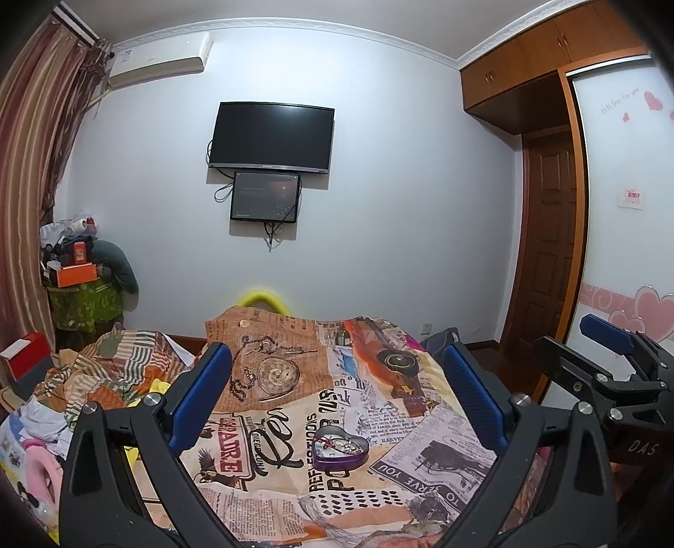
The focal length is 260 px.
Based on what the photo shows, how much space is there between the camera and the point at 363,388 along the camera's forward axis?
2.058 feet

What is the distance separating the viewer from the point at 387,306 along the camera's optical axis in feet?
5.812

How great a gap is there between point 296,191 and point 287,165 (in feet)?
0.536

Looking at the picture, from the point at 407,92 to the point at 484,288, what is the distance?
167.5 centimetres

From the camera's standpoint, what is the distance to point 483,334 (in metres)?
2.063

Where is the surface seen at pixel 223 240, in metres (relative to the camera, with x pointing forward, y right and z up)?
(1.455, -0.693, 0.186)

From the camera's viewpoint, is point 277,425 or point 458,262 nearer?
point 277,425

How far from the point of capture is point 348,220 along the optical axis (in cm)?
159.9

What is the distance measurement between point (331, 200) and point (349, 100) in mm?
714

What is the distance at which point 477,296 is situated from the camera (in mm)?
1947

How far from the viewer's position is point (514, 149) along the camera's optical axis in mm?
1780

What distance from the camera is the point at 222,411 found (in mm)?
557

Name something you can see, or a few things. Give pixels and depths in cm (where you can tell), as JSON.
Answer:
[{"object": "striped crumpled blanket", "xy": [114, 363]}, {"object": "orange box", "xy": [76, 274]}, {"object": "purple heart-shaped box", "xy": [340, 452], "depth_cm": 35.4}, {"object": "newspaper-print bedspread", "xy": [270, 422], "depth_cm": 44.1}, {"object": "TV", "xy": [272, 137], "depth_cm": 134.1}]

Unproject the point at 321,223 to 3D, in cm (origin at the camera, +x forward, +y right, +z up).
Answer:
(156.7, -9.8, 29.4)

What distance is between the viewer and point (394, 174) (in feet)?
5.265

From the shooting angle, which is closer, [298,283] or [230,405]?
[230,405]

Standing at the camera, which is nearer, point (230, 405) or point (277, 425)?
point (277, 425)

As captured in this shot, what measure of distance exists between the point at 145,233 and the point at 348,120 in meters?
1.508
